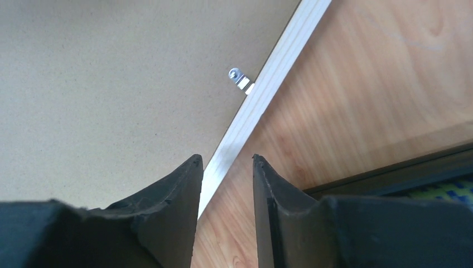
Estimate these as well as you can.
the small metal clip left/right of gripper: Right.
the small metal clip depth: 0.170 meters.
